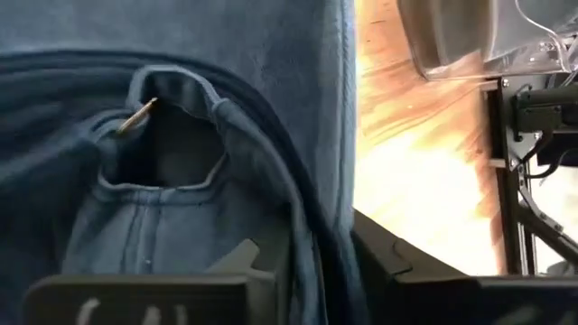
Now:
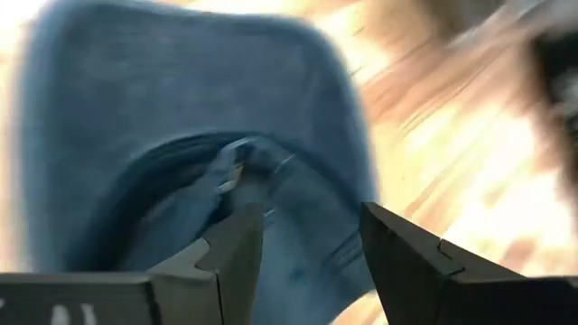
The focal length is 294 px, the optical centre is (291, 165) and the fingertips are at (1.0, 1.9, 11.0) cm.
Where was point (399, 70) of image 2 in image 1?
[376, 81]
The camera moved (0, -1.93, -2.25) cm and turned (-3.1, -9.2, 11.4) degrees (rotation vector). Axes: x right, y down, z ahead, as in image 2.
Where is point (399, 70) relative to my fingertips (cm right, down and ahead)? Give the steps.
Match in image 1: (376, 81)
Lens distortion: small
Without the rotation = (376, 81) rotated by (3.1, 9.2, -11.4) degrees = (410, 37)
Shift in y = 37 - 70 = -33 px
Pixels from centre = 37 - 165 = -128 px
Depth = (focal length * move down - pixels from centre * move ahead) / shift = (294 * (-1.93) - (-128) * (-2.25)) / (-33) = (-567.42 - 288) / (-33) = -855.42 / (-33) = 25.9 cm
Right of the camera = (x - centre x) * depth / focal length = (399 - 291) * 25.9 / 294 = 9.5 cm
Down from the camera = (y - centre y) * depth / focal length = (70 - 165) * 25.9 / 294 = -8.4 cm
From the fingertips = (right, down, depth) - fingertips = (9.5, -8.4, 25.9) - (1.0, 1.9, 11.0) = (8.5, -10.3, 14.9) cm
Between the fingers? no
